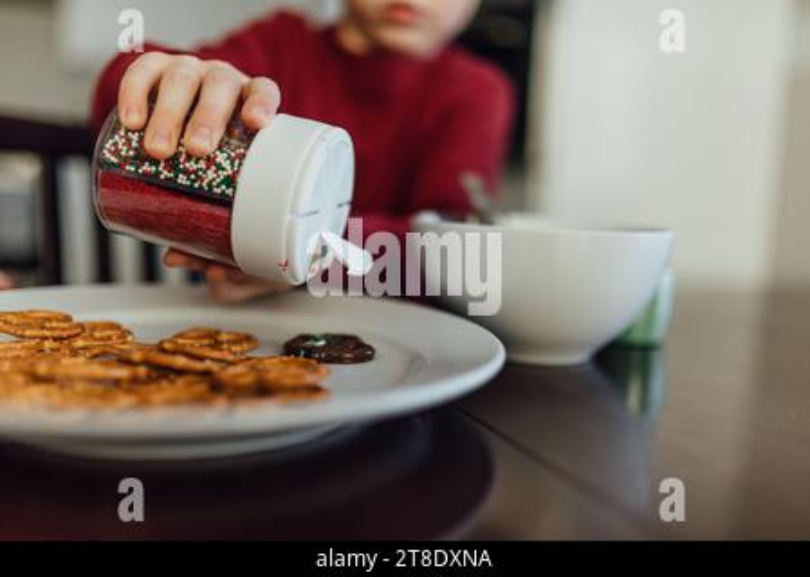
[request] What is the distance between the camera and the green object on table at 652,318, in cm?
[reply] 61.1 centimetres or so.
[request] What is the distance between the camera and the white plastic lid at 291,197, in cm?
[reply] 46.3 centimetres or so.
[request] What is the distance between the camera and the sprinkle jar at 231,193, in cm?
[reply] 47.1 centimetres or so.
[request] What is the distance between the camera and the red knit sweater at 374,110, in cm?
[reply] 93.2 centimetres or so.
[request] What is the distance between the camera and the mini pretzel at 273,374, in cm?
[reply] 43.5 centimetres or so.
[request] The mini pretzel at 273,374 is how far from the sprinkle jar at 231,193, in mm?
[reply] Approximately 83 millimetres.
